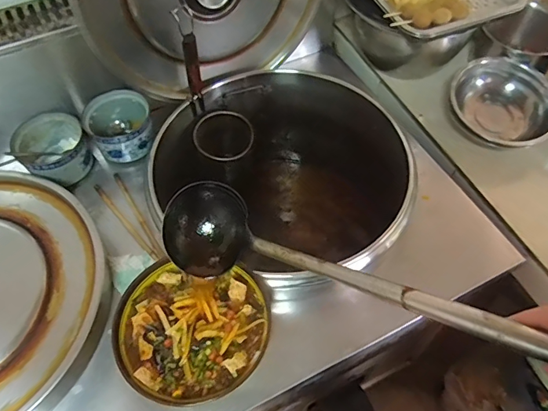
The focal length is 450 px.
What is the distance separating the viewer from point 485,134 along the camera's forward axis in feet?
2.941

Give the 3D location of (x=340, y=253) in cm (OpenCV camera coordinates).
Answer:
(15.6, 11.4, 106.5)

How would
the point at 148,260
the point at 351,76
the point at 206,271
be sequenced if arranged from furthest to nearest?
the point at 351,76
the point at 148,260
the point at 206,271

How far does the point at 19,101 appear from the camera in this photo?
887mm

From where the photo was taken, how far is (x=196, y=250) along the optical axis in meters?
0.620

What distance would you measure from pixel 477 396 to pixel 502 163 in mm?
561

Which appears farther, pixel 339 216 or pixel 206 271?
pixel 339 216

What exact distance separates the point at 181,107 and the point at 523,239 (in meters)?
0.683

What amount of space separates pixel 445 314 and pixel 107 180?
701 millimetres

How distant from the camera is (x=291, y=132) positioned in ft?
3.516

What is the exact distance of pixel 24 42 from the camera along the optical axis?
730mm

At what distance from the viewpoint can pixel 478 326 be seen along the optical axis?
1.346 feet

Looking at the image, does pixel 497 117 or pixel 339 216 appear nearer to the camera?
pixel 497 117

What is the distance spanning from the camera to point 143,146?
2.803ft

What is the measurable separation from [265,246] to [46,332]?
36.5 centimetres

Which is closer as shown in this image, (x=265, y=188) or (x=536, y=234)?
(x=536, y=234)

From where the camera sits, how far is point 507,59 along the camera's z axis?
3.007 feet

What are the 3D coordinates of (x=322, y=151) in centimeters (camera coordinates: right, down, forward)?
(11.5, -12.8, 106.9)

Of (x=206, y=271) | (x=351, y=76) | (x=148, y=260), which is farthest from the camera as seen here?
(x=351, y=76)

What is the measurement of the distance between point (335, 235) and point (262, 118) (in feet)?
1.064

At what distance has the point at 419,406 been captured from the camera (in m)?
1.356

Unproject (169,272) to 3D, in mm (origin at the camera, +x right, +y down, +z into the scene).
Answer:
(-154, 99, 667)

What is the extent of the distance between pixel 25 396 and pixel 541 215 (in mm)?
899
